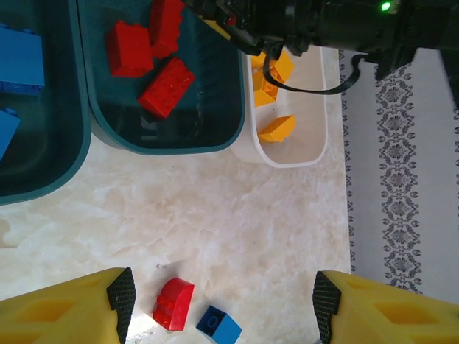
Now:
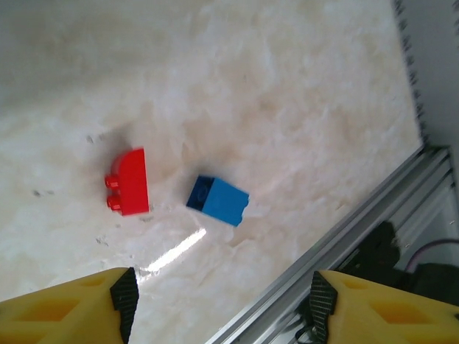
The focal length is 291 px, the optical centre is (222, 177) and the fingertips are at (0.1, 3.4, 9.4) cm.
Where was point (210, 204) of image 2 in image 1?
[218, 332]
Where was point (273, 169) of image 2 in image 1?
[255, 310]
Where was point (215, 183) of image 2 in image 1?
[226, 317]
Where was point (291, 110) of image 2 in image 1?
[275, 269]
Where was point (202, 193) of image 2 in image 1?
[213, 321]
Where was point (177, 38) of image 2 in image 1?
[225, 211]
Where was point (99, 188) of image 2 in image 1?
[151, 302]
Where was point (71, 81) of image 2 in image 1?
[162, 227]
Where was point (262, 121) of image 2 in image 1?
[257, 274]
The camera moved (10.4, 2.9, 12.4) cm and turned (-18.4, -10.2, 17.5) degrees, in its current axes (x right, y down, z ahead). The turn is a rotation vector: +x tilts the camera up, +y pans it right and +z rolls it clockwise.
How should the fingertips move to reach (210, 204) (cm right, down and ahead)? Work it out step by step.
Same point in image 1: (218, 332)
Lens distortion: small
Corrected for the turn = (218, 332) rotated by (18.4, 10.2, -17.5) degrees = (297, 217)
Shift in x = 297 − 210 = 87 px
Pixels from centre = 297 − 222 = 75 px
Depth = (focal length × move right − pixels from centre × move ahead) / shift = (291 × 10.4 − 75 × 12.4) / 87 = (3026.4 − 930) / 87 = 2096.4 / 87 = 24.1 cm
Right of the camera = (x − centre x) × depth / focal length = (210 − 222) × 24.1 / 291 = -1.0 cm
Down from the camera = (y − centre y) × depth / focal length = (204 − 177) × 24.1 / 291 = 2.2 cm
Offset = (right, down, depth) − fingertips = (-1.0, 2.2, 24.1) − (0.1, 3.4, 9.4) = (-1.1, -1.2, 14.7) cm
Is that point where the fingertips would close? no
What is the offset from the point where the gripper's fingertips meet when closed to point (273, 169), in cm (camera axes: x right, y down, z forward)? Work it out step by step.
Same point in image 1: (255, 310)
Lens distortion: small
Corrected for the turn = (255, 310) rotated by (18.4, 10.2, -17.5) degrees = (328, 190)
Shift in x = 328 − 273 = 55 px
Pixels from centre = 328 − 222 = 106 px
Depth = (focal length × move right − pixels from centre × move ahead) / shift = (291 × 10.4 − 106 × 12.4) / 55 = (3026.4 − 1314.4) / 55 = 1712 / 55 = 31.1 cm
Right of the camera = (x − centre x) × depth / focal length = (273 − 222) × 31.1 / 291 = 5.5 cm
Down from the camera = (y − centre y) × depth / focal length = (169 − 177) × 31.1 / 291 = -0.9 cm
Offset = (right, down, depth) − fingertips = (5.5, -0.9, 31.1) − (0.1, 3.4, 9.4) = (5.4, -4.3, 21.7) cm
Is that point where the fingertips would close? no
